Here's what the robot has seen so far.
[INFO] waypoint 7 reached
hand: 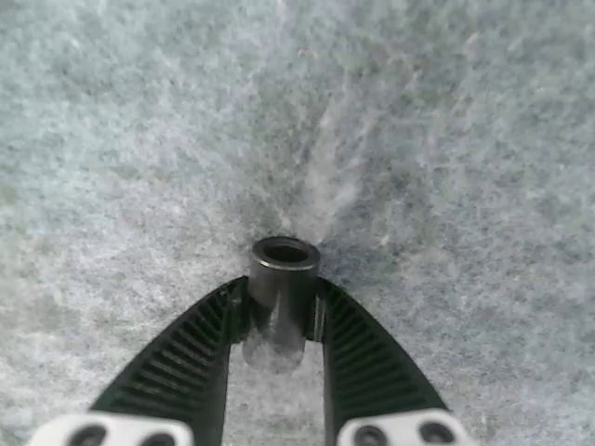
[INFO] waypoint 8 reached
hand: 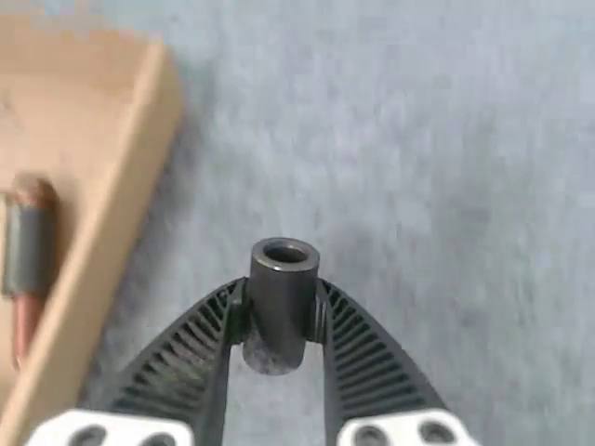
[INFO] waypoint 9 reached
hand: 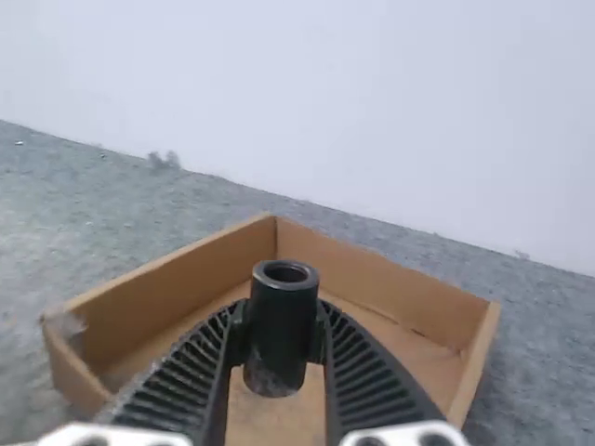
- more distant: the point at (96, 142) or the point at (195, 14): the point at (96, 142)
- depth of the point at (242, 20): 38.9 cm
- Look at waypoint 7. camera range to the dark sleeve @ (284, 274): 10.5 cm
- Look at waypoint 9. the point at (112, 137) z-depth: 53.8 cm
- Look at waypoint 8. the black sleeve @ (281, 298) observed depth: 11.5 cm
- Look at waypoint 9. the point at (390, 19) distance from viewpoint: 34.0 cm
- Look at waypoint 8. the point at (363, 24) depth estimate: 29.2 cm
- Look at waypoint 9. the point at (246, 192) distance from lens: 46.6 cm
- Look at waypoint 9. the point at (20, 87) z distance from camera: 56.7 cm
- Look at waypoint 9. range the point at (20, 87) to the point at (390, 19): 49.9 cm
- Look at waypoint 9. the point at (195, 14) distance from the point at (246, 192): 18.2 cm
